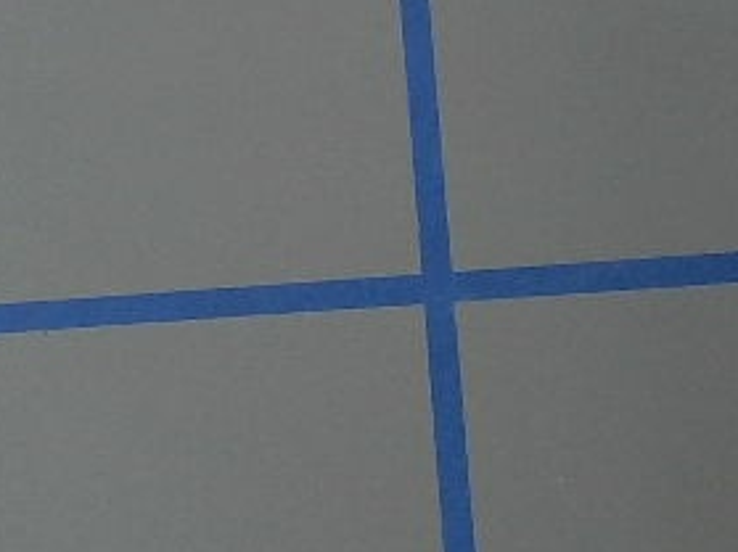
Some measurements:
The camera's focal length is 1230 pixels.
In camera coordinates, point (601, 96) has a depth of 0.42 metres.
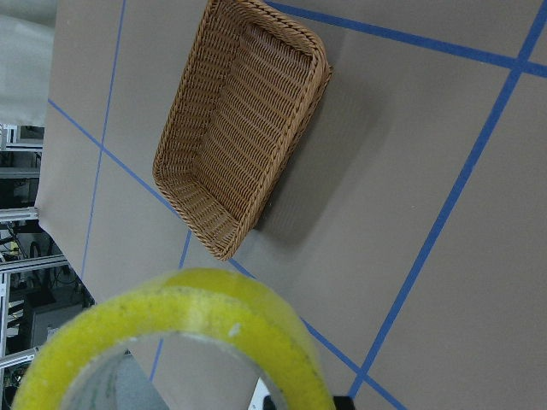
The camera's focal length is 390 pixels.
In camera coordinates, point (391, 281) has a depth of 0.47 metres.
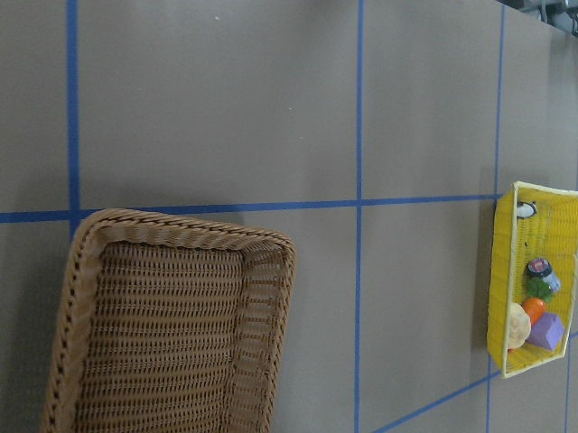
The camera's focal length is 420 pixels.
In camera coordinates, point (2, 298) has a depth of 0.40 metres.
